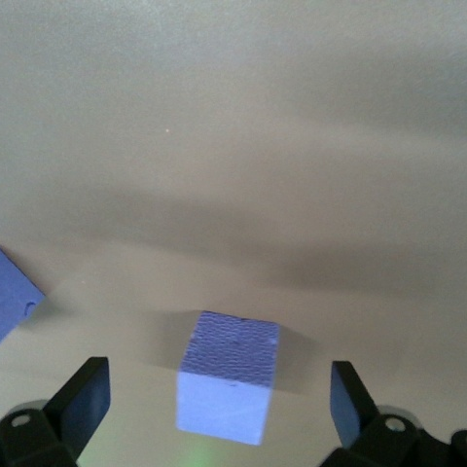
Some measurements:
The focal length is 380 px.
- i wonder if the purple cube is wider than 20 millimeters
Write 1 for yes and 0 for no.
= 1
